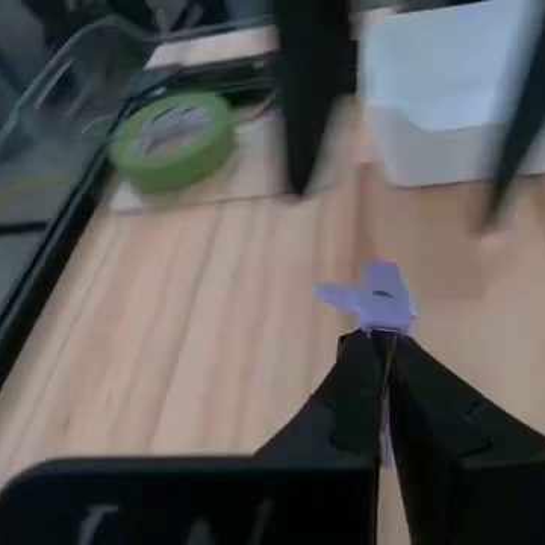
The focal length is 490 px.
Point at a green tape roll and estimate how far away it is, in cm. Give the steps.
Position in the image: (189, 115)
Endpoints: (113, 162), (232, 122)
Size in pixels = √((232 − 113)² + (162 − 122)²) = 126 px
Real size ≈ 11.7 cm
Distance from the camera = focal length × real size / size in pixels = 490 × 11.7 / 126 = 45.5 cm
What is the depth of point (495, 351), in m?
0.296
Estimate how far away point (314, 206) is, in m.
0.405
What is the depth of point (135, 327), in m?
0.360
